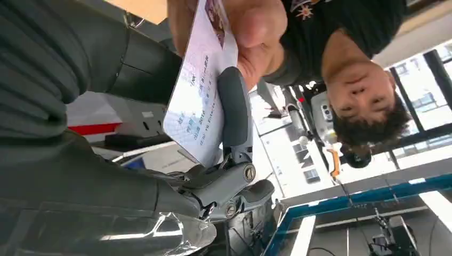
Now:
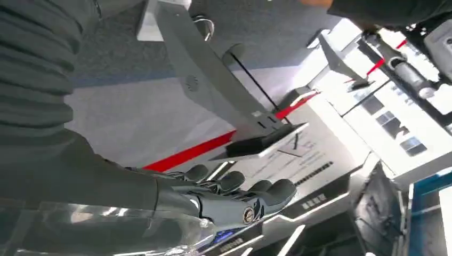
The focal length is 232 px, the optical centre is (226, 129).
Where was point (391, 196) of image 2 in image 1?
[269, 215]
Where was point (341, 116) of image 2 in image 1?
[259, 135]
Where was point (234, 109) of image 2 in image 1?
[125, 103]
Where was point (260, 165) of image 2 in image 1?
[174, 159]
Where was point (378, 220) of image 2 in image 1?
[249, 232]
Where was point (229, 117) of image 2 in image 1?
[119, 108]
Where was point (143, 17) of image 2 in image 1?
out of view
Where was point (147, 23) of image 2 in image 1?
out of view
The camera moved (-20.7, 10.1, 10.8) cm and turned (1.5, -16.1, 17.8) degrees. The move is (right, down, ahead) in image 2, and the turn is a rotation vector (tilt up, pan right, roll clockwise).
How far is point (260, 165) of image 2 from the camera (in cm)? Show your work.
In image 1: (174, 159)
Lens distortion: small
Corrected for the turn = (174, 159) rotated by (-1.5, 16.1, -17.8) degrees = (251, 169)
Shift in x = 251 - 260 = -9 px, too small to triangulate
Depth by eye ≈ 557.7 cm
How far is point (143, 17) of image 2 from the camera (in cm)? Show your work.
In image 1: out of view, so can't triangulate
Depth by eye ≈ 121.9 cm
